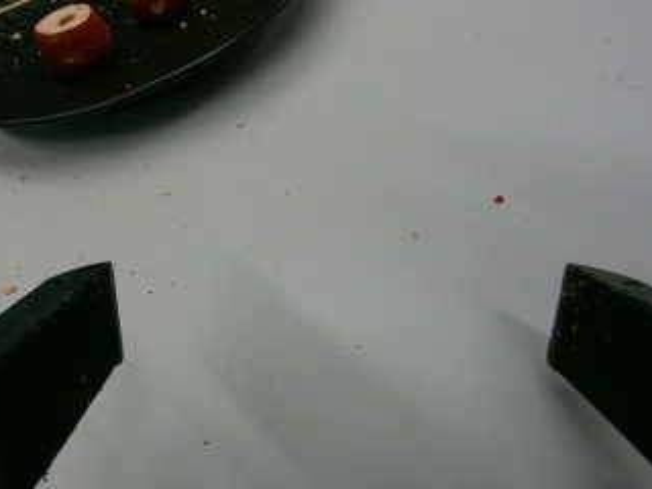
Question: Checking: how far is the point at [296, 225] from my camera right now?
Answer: I'd estimate 13.8 cm.

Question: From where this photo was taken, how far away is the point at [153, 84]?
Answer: Maybe 15.2 cm.

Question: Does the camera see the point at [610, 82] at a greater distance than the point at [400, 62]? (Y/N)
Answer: N

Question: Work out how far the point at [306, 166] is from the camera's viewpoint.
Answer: It's 15.1 cm away.

